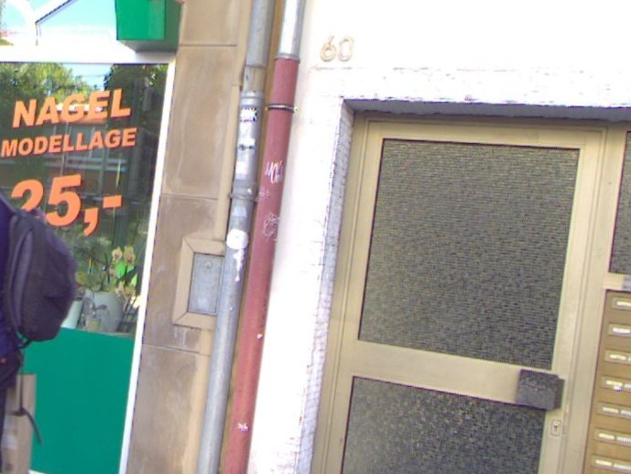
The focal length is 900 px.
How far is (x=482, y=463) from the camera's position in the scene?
434 cm

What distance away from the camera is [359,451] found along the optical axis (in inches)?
175

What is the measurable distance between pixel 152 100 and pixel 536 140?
7017 mm

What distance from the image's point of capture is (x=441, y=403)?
4.37 metres

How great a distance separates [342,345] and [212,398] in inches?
27.9

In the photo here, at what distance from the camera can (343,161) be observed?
176 inches

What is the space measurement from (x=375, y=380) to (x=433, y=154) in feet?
3.49

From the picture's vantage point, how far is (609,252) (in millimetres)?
4295

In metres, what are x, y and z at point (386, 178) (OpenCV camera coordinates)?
(0.31, -0.27, 4.53)

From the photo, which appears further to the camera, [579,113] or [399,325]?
[399,325]

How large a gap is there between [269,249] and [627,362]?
5.16ft

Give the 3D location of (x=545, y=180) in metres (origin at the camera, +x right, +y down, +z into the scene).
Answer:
(0.97, -0.23, 4.36)

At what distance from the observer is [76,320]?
349cm

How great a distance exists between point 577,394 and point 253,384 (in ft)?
4.57

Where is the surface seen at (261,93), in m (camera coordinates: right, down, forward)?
(-0.26, -0.65, 4.33)

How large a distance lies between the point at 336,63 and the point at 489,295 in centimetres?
124

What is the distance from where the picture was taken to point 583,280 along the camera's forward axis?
430 centimetres

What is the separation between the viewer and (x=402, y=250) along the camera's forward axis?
4506 millimetres

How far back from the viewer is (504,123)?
4.47 metres

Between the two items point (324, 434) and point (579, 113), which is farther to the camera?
point (324, 434)
